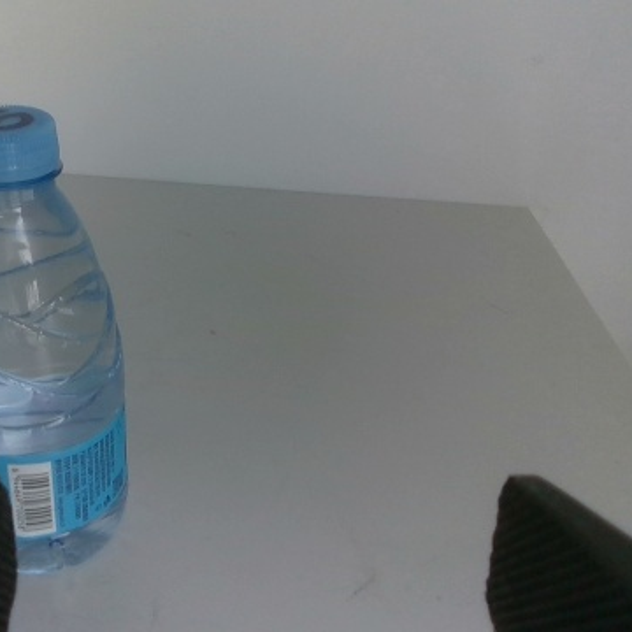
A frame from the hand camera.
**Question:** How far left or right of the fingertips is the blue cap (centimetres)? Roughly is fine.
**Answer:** Left by 6 centimetres

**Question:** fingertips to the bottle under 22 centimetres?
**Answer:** Yes

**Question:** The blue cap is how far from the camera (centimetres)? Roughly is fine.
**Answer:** 21 centimetres

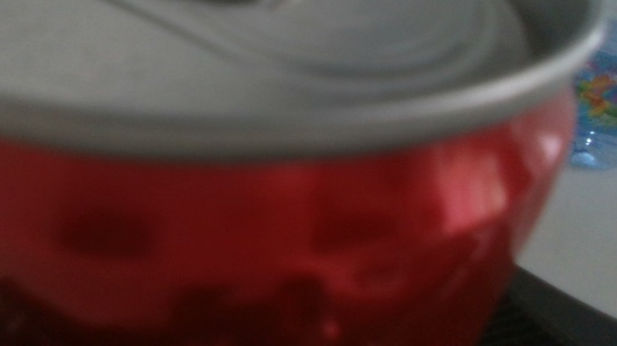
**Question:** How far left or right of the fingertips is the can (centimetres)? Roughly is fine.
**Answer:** Left by 2 centimetres

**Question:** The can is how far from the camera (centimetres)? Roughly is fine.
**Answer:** 29 centimetres

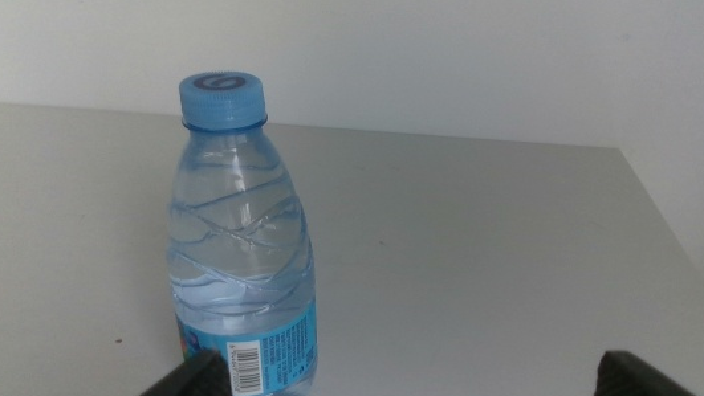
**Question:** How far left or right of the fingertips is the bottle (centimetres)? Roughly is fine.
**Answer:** Left by 6 centimetres

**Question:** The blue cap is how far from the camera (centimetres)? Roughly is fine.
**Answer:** 21 centimetres

